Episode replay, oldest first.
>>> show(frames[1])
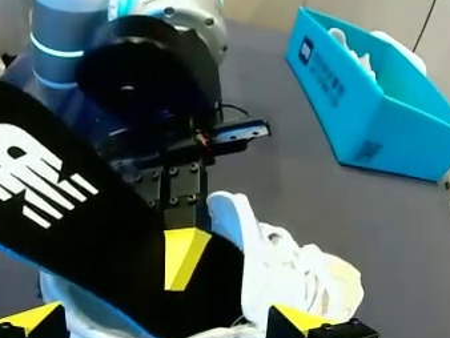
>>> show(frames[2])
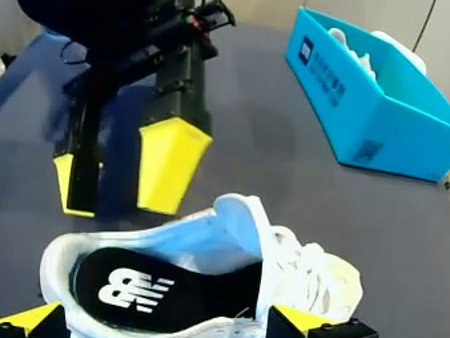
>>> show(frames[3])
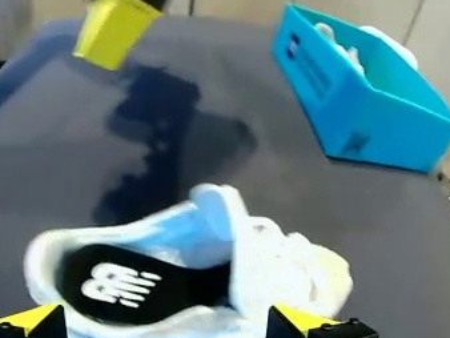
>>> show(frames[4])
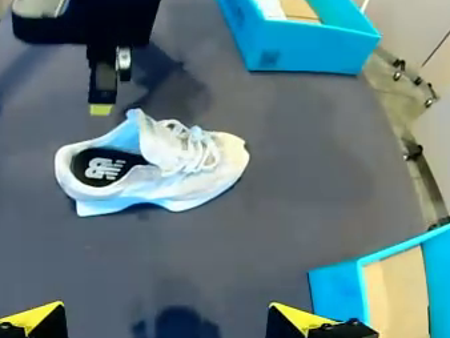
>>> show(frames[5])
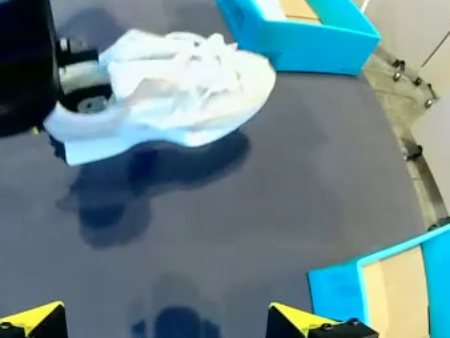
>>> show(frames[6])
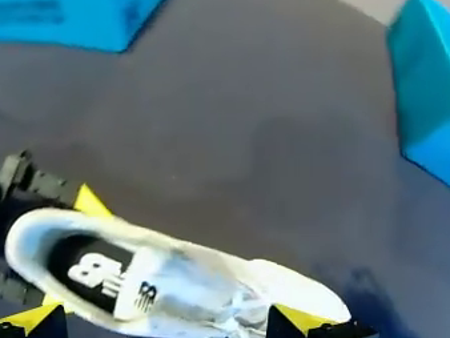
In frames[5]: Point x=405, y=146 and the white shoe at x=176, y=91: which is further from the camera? point x=405, y=146
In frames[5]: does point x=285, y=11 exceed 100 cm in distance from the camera no
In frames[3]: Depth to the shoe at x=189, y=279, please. approximately 21.4 cm
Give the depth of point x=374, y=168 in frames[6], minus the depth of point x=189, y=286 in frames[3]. 11.9 cm
